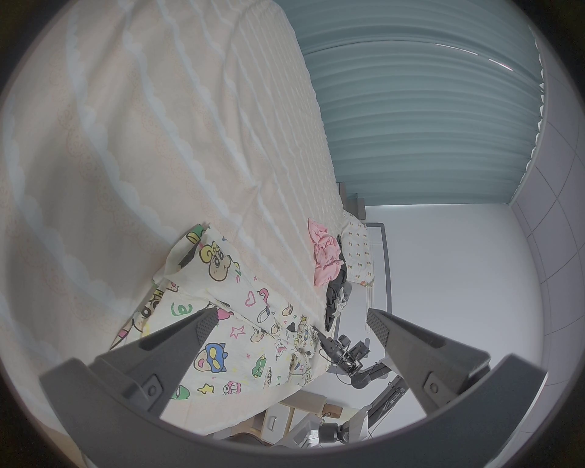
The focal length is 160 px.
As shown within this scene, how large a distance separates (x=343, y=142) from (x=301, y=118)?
0.944m

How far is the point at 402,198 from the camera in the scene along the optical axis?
1645 mm

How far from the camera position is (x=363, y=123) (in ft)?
3.590

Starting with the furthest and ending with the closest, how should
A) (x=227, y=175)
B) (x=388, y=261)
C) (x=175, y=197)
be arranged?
(x=388, y=261), (x=227, y=175), (x=175, y=197)

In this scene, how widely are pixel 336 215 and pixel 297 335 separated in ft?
3.158

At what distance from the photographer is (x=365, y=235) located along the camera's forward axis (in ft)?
5.010

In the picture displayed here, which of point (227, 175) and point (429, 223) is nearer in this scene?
point (227, 175)

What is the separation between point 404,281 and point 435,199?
1.155 m

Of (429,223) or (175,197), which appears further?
(429,223)

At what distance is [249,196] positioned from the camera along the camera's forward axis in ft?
0.837

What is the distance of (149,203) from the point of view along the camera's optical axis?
0.379 feet

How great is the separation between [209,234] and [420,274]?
1.679 metres

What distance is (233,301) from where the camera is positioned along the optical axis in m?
0.173

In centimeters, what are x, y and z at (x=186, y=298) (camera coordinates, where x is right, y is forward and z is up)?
(-10.1, 12.7, -6.1)

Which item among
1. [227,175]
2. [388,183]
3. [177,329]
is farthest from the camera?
[388,183]

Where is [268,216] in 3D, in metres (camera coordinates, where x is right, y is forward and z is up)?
(-0.048, 0.314, 0.036)

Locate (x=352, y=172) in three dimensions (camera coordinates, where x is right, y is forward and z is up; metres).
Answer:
(0.634, 1.548, 0.649)

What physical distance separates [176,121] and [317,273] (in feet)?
1.938

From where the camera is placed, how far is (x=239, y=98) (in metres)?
0.219

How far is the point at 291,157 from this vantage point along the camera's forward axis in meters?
0.429

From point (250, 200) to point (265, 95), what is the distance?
0.273m

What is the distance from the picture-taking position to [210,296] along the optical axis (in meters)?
0.146
